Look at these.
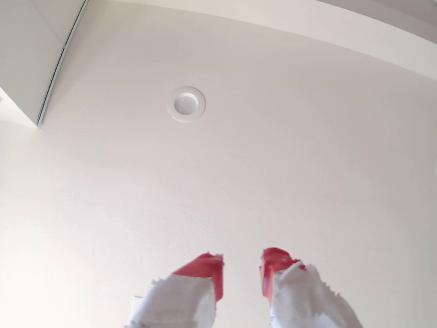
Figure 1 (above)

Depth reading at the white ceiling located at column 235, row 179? roughly 1.077 m
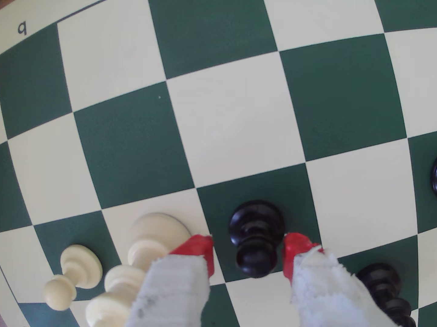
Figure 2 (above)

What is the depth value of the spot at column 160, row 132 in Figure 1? roughly 1.094 m
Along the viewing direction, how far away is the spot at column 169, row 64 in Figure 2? roughly 0.120 m
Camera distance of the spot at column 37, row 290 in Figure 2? roughly 0.147 m
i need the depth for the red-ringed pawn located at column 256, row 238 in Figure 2 roughly 0.105 m
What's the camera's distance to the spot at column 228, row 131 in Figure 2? roughly 0.123 m
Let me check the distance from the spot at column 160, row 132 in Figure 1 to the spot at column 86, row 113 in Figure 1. roughly 0.223 m
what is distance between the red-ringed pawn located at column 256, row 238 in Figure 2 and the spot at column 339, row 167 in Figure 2 roughly 0.040 m
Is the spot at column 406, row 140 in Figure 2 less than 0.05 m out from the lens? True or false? false
